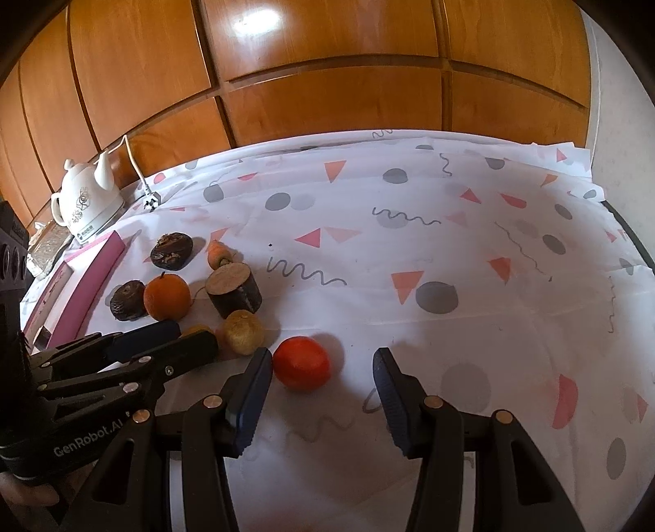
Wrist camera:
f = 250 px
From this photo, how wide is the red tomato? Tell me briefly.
3.0 centimeters, roughly.
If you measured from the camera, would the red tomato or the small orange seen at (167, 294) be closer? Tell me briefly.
The nearer one is the red tomato.
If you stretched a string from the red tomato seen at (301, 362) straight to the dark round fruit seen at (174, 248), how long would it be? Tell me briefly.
The distance is about 18.1 centimeters.
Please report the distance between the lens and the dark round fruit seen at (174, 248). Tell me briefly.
Somewhere near 21.5 centimeters.
